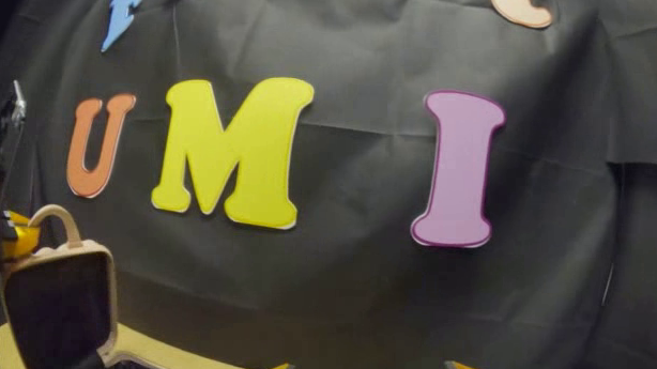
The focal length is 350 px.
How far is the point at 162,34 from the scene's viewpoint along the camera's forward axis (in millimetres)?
776

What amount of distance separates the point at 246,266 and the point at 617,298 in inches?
34.07

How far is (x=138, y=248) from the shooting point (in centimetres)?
73.0

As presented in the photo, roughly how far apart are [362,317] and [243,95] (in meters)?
0.580

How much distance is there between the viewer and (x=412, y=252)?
25.67 inches

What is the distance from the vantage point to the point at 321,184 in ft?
2.231

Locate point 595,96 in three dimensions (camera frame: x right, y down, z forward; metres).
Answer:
(0.633, -0.283, 0.662)

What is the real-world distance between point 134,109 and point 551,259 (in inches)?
41.08

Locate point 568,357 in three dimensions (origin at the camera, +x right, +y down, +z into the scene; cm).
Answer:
(60.5, 47.0, 62.9)

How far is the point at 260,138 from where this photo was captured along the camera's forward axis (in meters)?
0.699

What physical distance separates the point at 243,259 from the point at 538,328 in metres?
0.679

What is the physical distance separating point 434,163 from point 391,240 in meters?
0.187

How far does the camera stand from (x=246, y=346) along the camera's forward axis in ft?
2.271

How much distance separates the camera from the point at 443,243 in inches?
25.22

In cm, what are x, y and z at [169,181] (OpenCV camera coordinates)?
(-34.8, -2.1, 72.0)

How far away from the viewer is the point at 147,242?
0.726 m

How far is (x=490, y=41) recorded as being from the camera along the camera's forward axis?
665 mm

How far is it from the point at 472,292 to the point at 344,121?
0.470 metres
